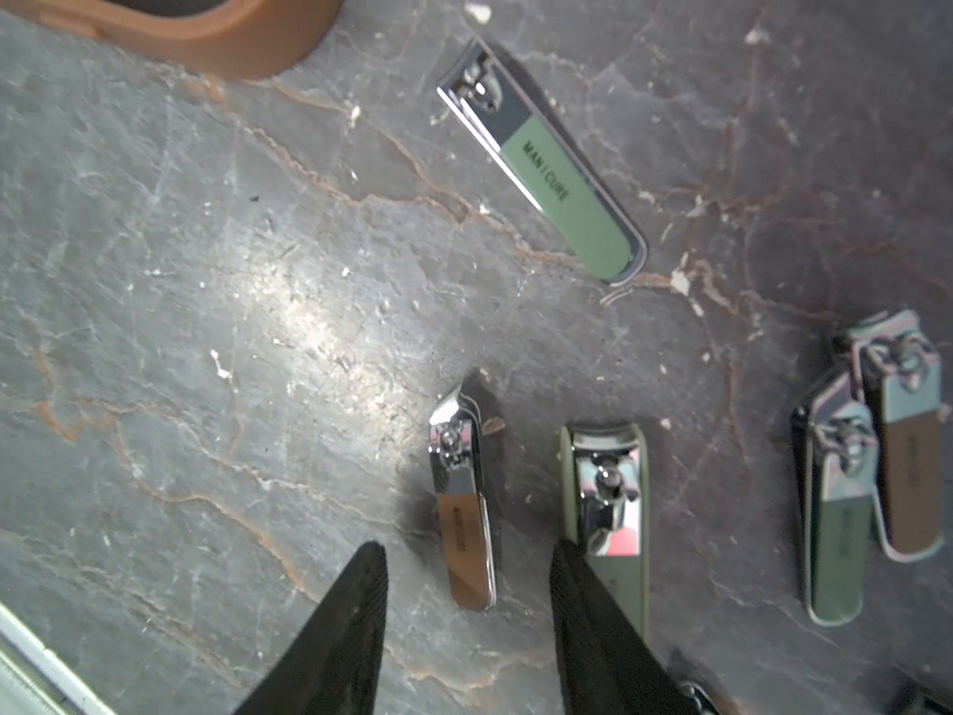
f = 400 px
Seen from the reverse side of a transparent slide of this photo, which side of the small brown-handled clipper at (897,368) is the larger clipper at (604,463) on: left or right?
a) left
b) right
Answer:
b)
Suppose the frame were flipped horizontally; would the larger clipper at (604,463) then be rightward of the small brown-handled clipper at (897,368)?
a) no
b) yes
Answer:
b)
If this photo were cropped to just its left half, would most of the brown case at (230,38) survive the crop?
a) yes
b) no
Answer:
a)
